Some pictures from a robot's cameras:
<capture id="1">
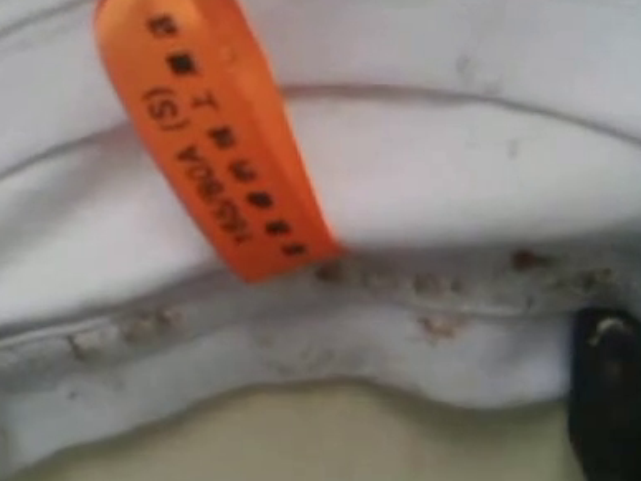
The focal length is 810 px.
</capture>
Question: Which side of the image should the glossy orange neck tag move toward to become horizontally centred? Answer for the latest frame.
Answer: Right.

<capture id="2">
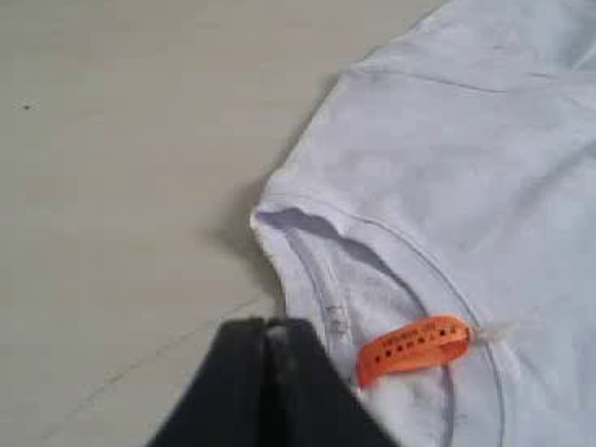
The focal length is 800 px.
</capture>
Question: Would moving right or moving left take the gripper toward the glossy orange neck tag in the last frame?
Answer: Right.

